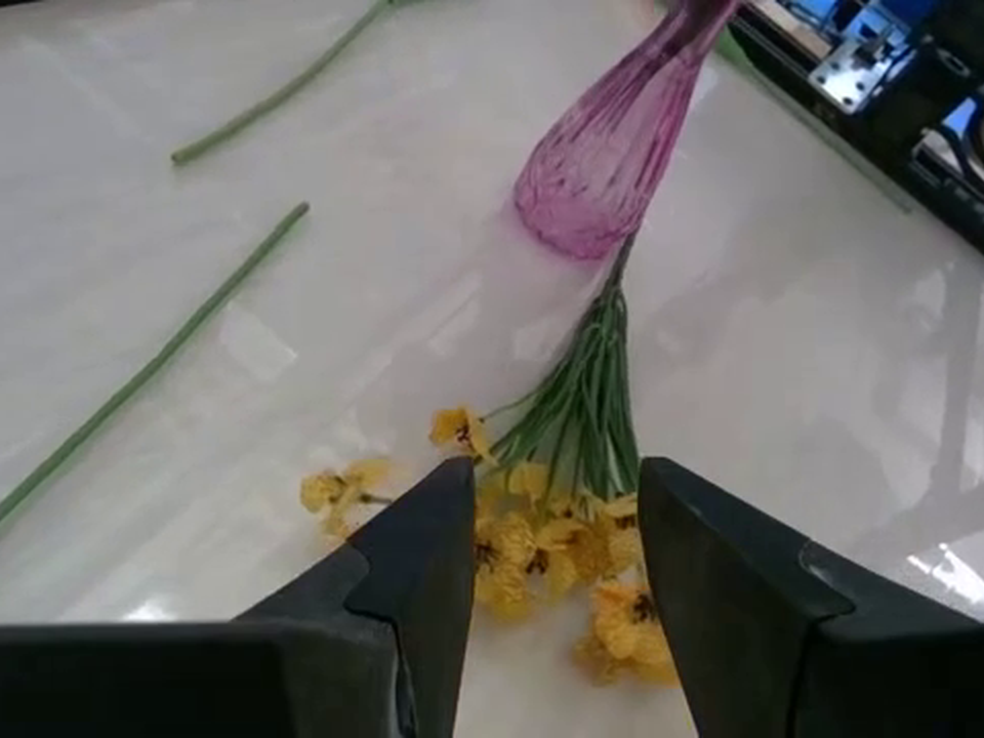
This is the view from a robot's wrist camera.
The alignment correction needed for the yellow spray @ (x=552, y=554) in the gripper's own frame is 0.9 centimetres to the right and 7.8 centimetres down.
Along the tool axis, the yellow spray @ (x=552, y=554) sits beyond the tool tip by 9.4 centimetres.
